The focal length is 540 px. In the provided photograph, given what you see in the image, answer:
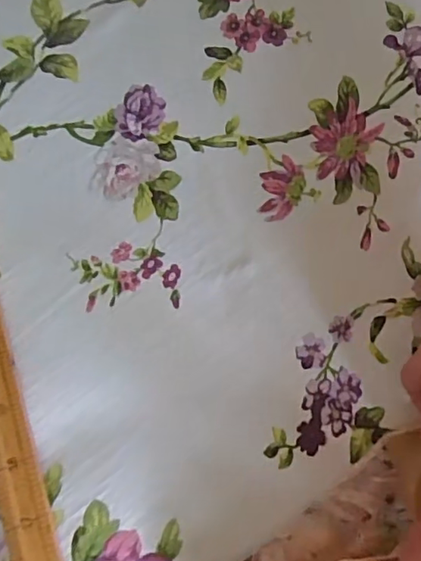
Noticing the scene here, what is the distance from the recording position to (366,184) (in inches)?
15.01

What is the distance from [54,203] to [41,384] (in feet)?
0.402

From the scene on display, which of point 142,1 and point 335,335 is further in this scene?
point 142,1

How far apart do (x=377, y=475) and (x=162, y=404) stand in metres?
0.143

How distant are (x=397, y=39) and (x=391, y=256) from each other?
182mm

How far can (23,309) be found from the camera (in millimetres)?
392

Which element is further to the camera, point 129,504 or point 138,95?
point 138,95

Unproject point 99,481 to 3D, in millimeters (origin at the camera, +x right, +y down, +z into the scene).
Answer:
(-64, 118, 374)

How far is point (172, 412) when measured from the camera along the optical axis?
0.374 metres

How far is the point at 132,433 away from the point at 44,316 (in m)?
0.097

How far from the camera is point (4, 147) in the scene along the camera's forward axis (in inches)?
16.35

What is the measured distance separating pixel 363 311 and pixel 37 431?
22.3 centimetres

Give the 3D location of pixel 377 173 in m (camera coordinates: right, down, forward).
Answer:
(0.126, -0.081, 0.381)

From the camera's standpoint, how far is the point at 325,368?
36.5 cm

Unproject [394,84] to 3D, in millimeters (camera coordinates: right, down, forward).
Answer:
(146, -156, 389)

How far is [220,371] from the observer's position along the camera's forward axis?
0.373 meters

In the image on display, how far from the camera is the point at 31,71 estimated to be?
0.421m

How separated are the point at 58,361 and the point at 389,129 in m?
0.285

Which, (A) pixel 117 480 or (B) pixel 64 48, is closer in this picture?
(A) pixel 117 480

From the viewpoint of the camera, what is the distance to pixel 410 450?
1.139 feet

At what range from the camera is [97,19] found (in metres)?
0.423
